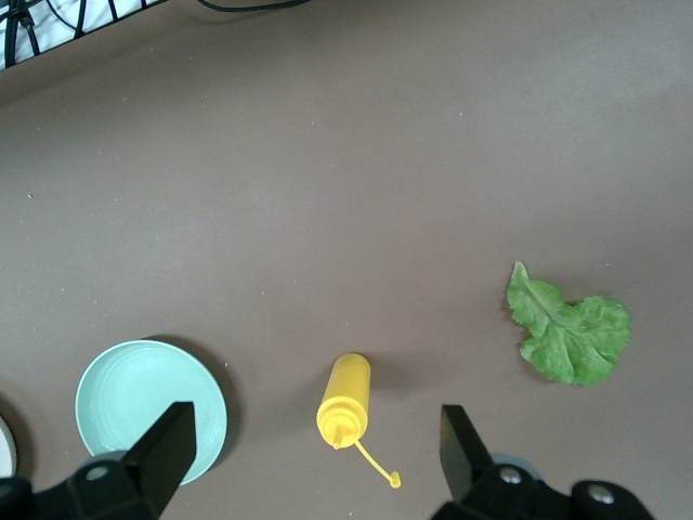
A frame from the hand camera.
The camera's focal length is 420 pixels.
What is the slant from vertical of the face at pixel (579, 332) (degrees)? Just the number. 82
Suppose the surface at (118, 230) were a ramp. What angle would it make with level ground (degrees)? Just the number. 0
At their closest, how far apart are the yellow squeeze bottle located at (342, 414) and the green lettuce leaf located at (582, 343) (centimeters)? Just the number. 17.0
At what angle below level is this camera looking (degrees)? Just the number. 82
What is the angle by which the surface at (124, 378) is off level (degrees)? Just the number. 8
